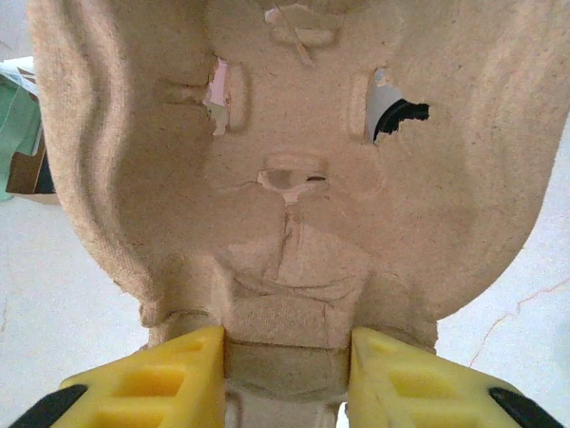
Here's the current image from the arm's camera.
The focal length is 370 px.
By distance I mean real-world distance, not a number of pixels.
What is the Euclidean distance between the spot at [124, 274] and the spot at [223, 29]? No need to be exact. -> Approximately 7 cm.
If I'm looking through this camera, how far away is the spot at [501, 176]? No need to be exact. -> Approximately 8 cm.
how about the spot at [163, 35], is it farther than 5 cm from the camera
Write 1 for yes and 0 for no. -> 1
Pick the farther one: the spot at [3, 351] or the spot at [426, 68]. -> The spot at [3, 351].
